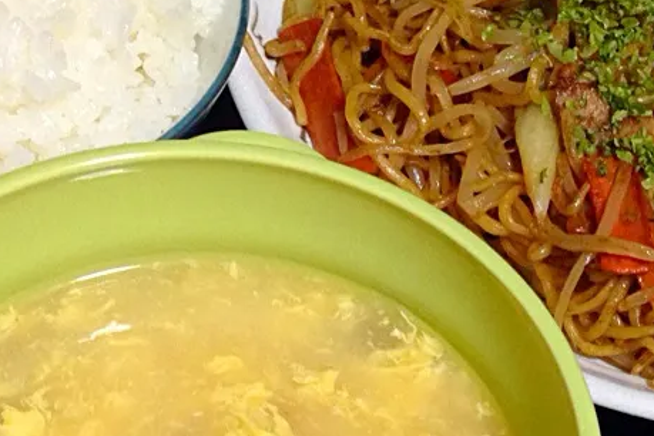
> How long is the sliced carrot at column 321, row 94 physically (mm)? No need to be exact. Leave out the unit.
46
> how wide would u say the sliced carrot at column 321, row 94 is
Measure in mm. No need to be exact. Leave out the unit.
13
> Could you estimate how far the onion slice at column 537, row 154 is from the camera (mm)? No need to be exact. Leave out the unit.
491
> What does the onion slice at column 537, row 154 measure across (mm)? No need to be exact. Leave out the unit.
11
